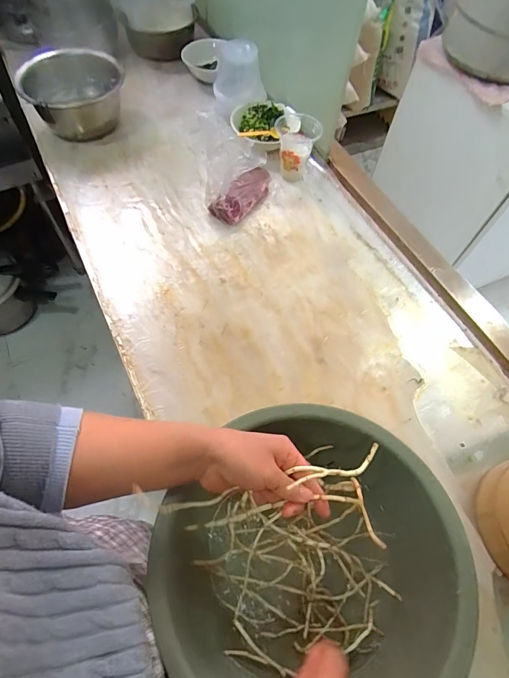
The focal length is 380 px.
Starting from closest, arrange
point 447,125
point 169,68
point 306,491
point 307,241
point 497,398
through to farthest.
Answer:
point 306,491 < point 497,398 < point 307,241 < point 169,68 < point 447,125

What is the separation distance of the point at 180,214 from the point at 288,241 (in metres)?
0.213

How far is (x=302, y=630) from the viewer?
39.7cm

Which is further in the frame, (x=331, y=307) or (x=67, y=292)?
(x=67, y=292)

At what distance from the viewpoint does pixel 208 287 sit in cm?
65.0

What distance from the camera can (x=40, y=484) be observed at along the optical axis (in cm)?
29.1

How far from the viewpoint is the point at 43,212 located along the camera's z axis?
1.218 meters

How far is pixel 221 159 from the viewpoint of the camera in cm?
69.6

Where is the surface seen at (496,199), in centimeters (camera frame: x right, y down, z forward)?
(66.5, -37.9, 107.2)

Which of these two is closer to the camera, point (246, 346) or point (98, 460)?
point (98, 460)

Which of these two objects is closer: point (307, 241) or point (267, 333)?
point (267, 333)

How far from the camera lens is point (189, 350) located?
0.588 m

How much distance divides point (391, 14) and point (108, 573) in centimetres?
212.8

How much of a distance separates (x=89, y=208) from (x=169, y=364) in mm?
362

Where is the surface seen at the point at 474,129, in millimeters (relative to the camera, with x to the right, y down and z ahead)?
(617, -583, 1108)

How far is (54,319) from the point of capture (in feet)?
4.555

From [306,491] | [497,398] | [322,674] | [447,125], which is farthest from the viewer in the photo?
[447,125]

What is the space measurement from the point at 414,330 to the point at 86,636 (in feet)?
1.935

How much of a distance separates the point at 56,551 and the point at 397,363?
0.515 m

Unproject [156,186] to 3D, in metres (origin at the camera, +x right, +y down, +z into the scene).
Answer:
(-0.198, -0.305, 0.774)

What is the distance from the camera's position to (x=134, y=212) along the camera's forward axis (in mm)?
735

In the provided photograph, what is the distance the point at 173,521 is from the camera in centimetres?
42.4

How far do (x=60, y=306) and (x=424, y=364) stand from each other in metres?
1.302
